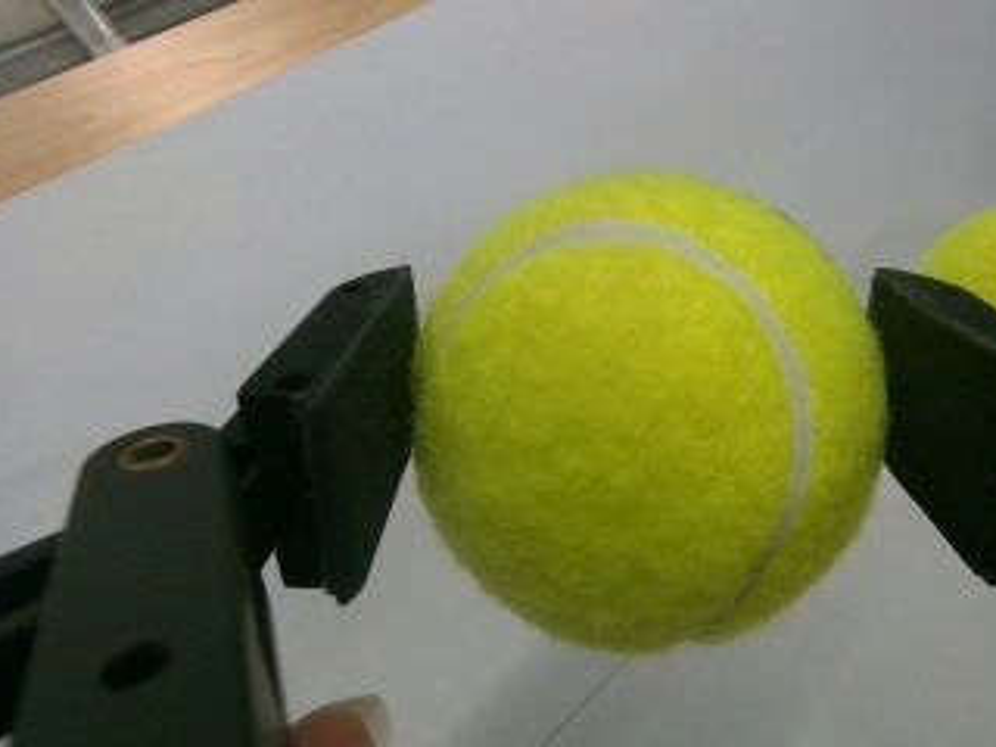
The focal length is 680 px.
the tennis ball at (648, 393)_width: 65 millimetres
